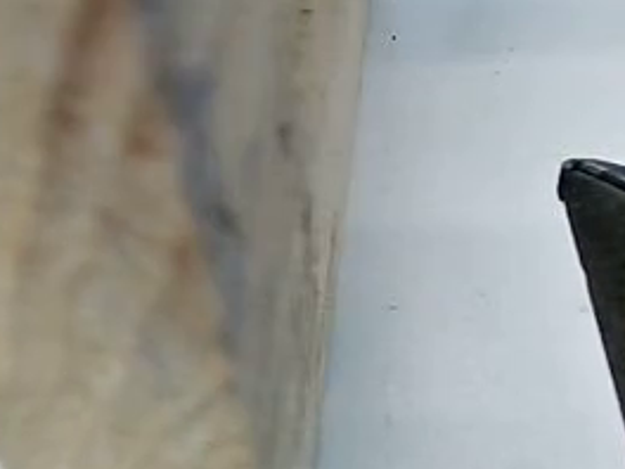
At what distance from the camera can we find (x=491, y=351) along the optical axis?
6.32 inches

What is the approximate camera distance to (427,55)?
238 mm

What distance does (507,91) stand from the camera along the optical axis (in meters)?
0.213

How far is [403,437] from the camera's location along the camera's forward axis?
5.97 inches

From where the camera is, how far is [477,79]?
22.1 cm

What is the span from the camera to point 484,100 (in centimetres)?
21.5
